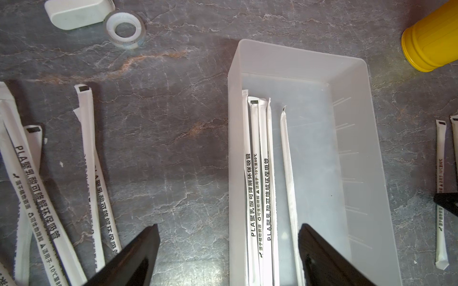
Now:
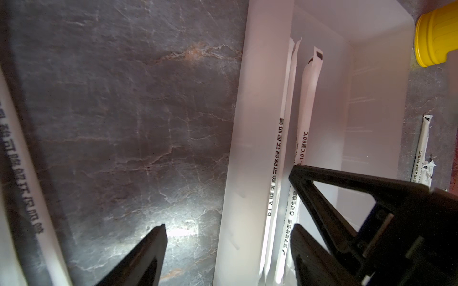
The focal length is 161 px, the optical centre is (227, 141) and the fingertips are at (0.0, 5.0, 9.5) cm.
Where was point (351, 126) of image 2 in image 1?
[341, 150]
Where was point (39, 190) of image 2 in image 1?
[115, 229]
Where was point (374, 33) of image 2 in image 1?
[337, 73]
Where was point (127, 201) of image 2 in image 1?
[161, 234]
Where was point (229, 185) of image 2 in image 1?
[230, 217]
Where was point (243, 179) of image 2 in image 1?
[235, 210]
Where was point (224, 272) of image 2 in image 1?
out of view
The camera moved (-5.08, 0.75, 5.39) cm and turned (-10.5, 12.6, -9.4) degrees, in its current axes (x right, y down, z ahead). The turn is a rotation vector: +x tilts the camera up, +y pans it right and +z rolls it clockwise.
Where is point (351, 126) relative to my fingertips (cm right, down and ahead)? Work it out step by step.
In image 1: (341, 150)
Lens distortion: small
Corrected for the turn = (341, 150) rotated by (10.5, -12.6, 9.4) degrees = (294, 135)
Parallax in x = 294 - 351 = -57 px
Pixels from centre = 294 - 227 = 67 px
Depth = (focal length × move right - pixels from centre × move ahead) / parallax = (161 × (-5.08) - 67 × 5.39) / (-57) = (-817.88 - 361.13) / (-57) = -1179.01 / (-57) = 20.7 cm
Right of the camera = (x - centre x) × depth / focal length = (351 - 227) × 20.7 / 161 = 15.9 cm
Down from the camera = (y - centre y) × depth / focal length = (126 - 141) × 20.7 / 161 = -1.9 cm
Offset = (right, down, depth) - fingertips = (15.9, -1.9, 20.7) - (0.0, 5.0, 9.5) = (15.9, -6.9, 11.2) cm
Between the fingers? no
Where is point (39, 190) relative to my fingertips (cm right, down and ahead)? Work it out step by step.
In image 1: (115, 229)
Lens distortion: small, but non-square pixels can throw off triangulation
Estimated depth ≈ 9.5 cm
Right of the camera ≈ -11.2 cm
Down from the camera ≈ 2.7 cm
Offset = (right, down, depth) - fingertips = (-11.2, 2.7, 9.5) - (0.0, 5.0, 9.5) = (-11.2, -2.3, 0.0) cm
Between the fingers? no
